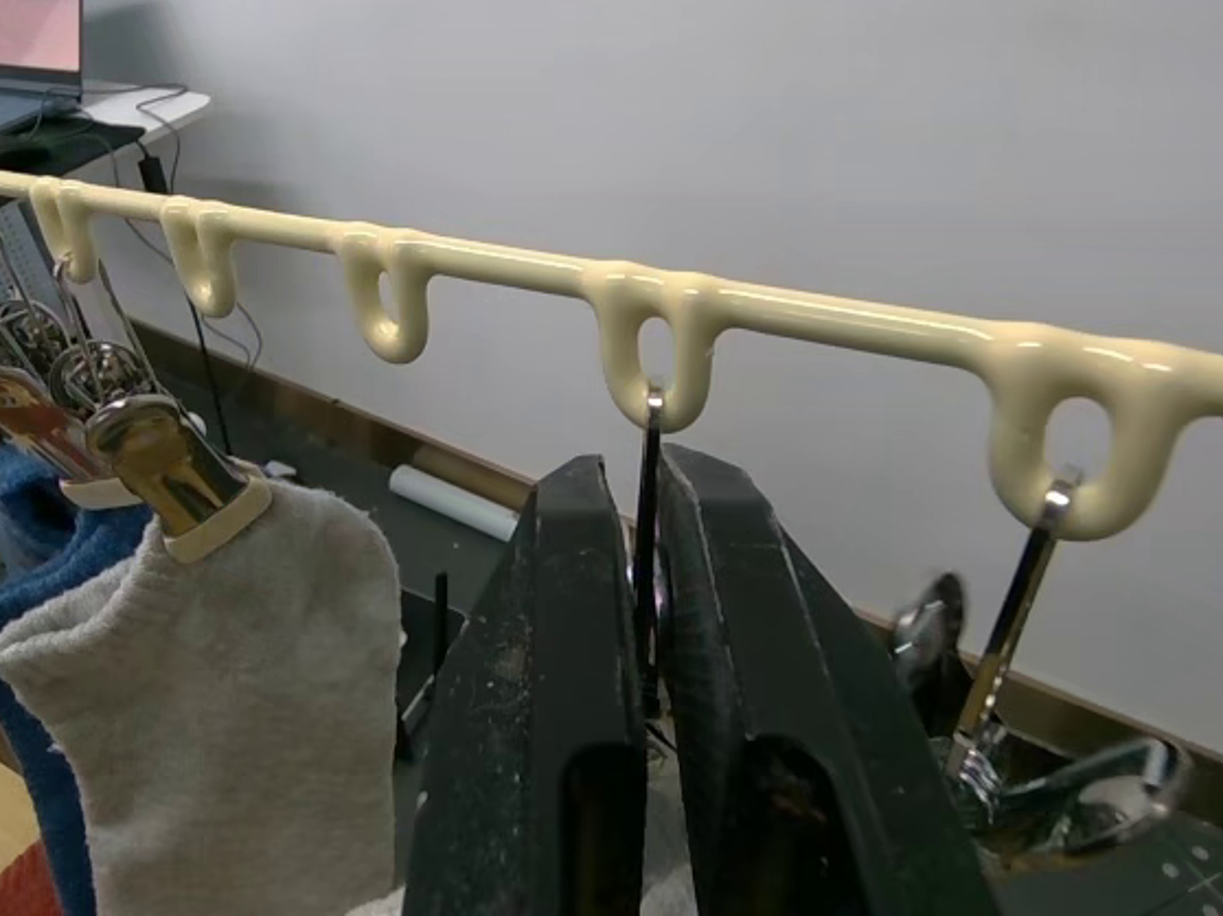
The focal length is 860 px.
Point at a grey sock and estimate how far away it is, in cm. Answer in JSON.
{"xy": [211, 695], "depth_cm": 18.7}
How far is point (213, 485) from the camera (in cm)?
16.9
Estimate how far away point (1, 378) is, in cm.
17.3
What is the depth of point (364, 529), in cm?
20.1
